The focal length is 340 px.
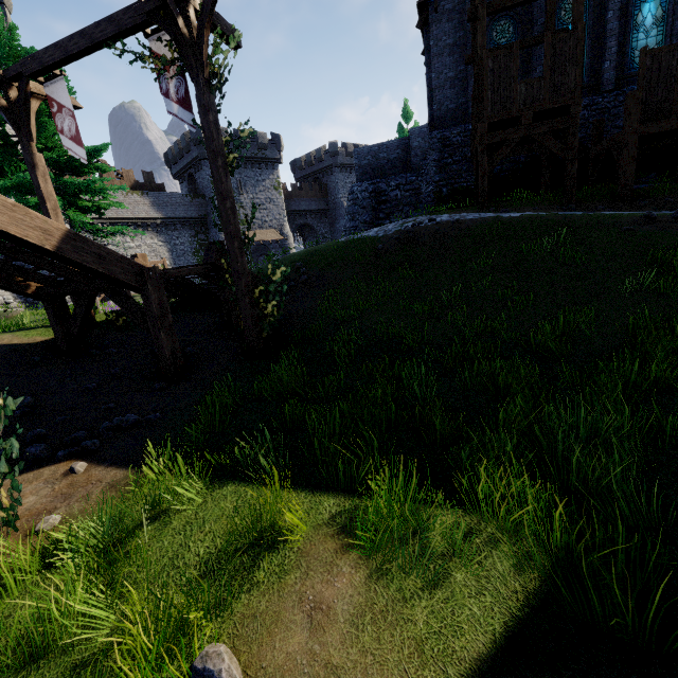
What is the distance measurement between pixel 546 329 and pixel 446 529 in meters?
5.45

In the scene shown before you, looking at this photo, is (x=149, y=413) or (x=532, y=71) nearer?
(x=149, y=413)

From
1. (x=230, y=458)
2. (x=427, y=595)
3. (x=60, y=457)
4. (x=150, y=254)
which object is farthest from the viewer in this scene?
(x=150, y=254)

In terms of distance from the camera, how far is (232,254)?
7.98 metres

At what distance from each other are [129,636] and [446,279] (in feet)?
31.2

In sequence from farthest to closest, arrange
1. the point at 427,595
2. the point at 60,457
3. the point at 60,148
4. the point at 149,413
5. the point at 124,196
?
1. the point at 124,196
2. the point at 60,148
3. the point at 149,413
4. the point at 60,457
5. the point at 427,595

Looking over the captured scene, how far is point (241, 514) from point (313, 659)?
1.60m

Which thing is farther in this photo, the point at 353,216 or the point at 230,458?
the point at 353,216

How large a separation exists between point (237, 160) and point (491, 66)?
116 feet

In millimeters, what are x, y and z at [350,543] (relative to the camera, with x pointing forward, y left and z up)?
(2988, -98, -1807)

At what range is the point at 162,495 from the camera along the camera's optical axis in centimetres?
372

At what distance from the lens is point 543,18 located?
16.1 metres

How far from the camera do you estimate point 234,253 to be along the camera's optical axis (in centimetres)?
795

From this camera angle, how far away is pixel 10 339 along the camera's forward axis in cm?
880

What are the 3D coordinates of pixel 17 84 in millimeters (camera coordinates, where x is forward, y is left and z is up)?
(8844, 8388, 6647)

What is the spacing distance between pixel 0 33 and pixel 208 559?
53.0 ft

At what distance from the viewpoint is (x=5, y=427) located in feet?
19.3

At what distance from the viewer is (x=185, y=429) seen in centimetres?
551

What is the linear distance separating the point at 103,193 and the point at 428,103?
60.5 feet

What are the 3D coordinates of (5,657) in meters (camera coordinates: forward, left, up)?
(2.44, 2.40, -2.29)

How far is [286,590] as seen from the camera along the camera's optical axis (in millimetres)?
2652

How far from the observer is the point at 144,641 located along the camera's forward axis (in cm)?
243

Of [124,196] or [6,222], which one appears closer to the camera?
[6,222]
